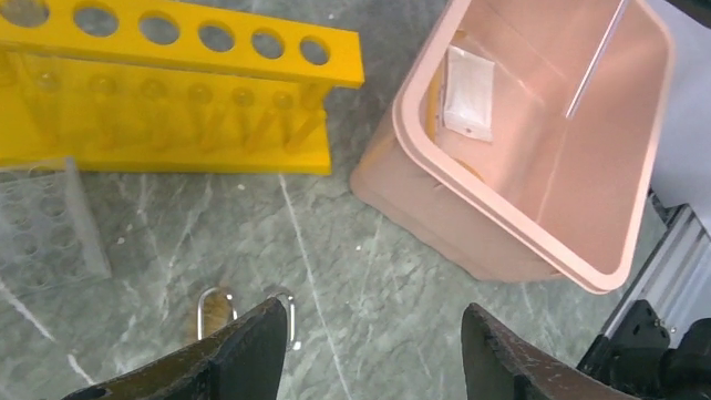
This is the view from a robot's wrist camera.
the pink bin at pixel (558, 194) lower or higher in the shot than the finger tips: higher
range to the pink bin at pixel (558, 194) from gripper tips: 0.355 m
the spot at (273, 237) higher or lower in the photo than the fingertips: higher
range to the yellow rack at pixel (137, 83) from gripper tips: 0.292 m
